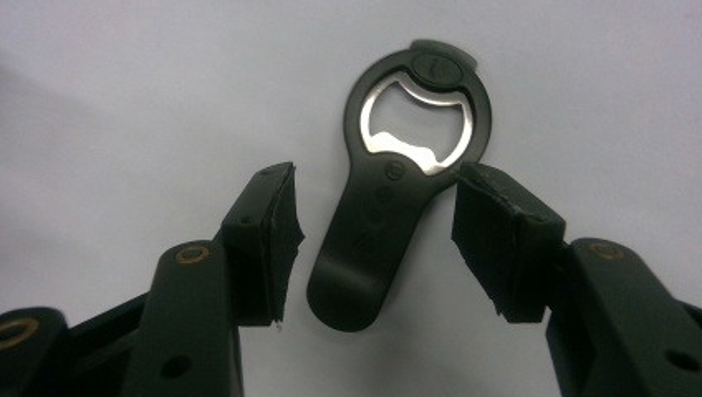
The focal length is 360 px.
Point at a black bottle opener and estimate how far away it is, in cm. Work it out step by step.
Position in the image: (398, 177)
Opposite edges: (308, 290), (462, 51)
Span in pixels = sqrt((462 - 308)^2 + (290 - 51)^2) = 284 px
Physical span: about 9.3 cm
Depth = focal length * physical span / span in pixels = 360 * 9.3 / 284 = 11.8 cm
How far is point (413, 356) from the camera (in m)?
0.126
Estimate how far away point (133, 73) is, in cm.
13.9
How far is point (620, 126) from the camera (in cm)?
11.0
